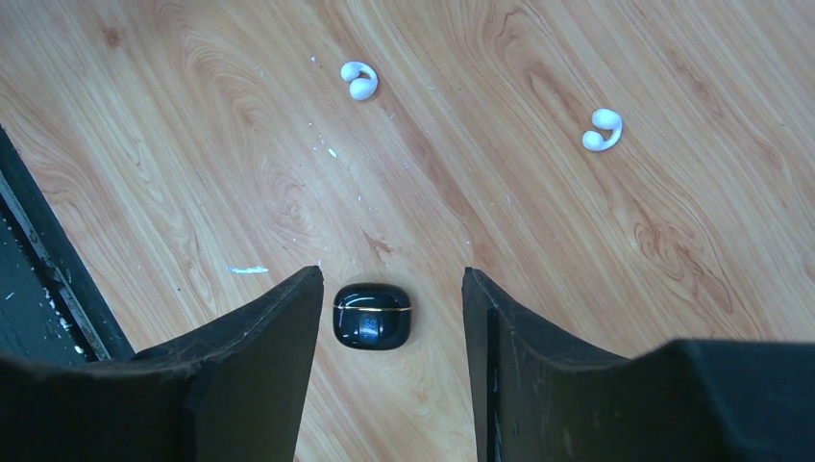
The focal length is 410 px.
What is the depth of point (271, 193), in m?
0.30
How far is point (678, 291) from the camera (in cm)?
27.3
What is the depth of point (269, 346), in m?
0.10
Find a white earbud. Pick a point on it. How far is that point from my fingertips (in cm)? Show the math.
Where the fingertips would meet: at (386, 278), depth ≈ 14.9 cm
White earbud: at (606, 119), depth ≈ 26.8 cm
Ahead = object depth - fingertip depth = 26.8 - 14.9 = 11.9 cm
Right of the fingertips ≈ 13.9 cm
Down from the fingertips ≈ -8.9 cm
Distance = √(ahead² + right² + down²) = √(11.9² + 13.9² + (-8.9)²) = 20.3 cm
